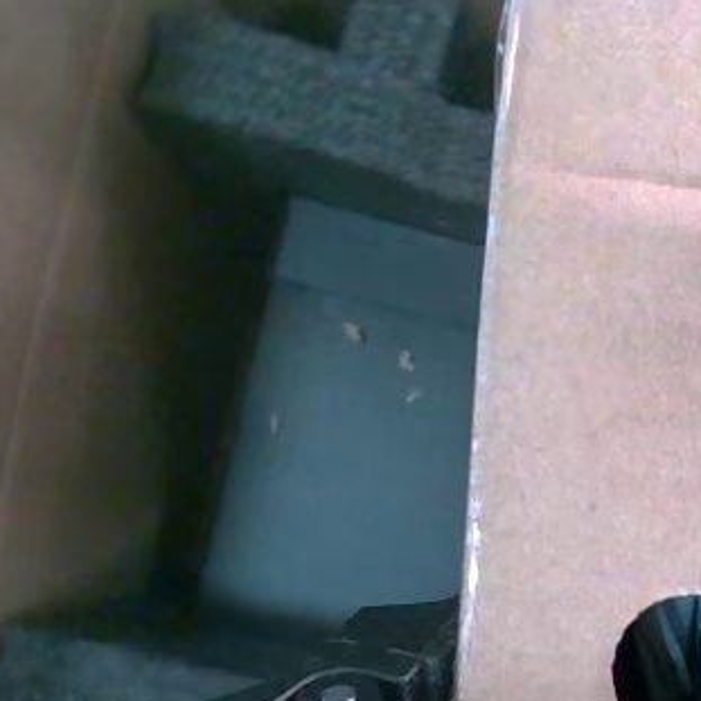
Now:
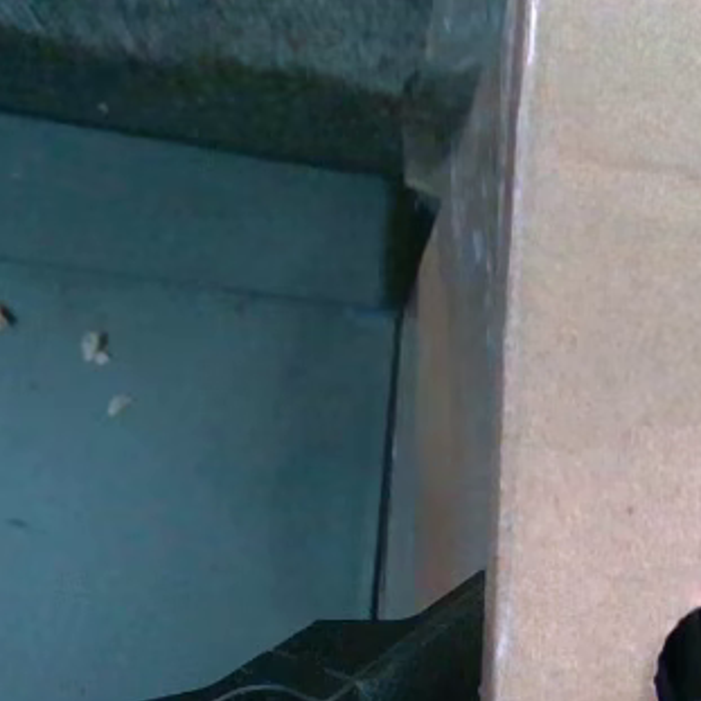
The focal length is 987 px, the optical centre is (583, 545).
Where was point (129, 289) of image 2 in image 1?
[432, 326]
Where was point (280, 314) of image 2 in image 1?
hidden
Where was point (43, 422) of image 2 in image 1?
[369, 400]
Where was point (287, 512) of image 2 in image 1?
hidden
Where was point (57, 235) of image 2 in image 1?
[399, 290]
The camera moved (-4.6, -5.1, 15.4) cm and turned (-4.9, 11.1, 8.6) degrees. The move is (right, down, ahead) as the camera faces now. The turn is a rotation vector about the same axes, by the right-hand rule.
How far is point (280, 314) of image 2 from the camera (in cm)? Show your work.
In image 1: hidden, so can't triangulate
Estimated depth ≈ 31.0 cm
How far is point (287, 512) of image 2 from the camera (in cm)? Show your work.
In image 1: hidden, so can't triangulate
Estimated depth ≈ 32.2 cm
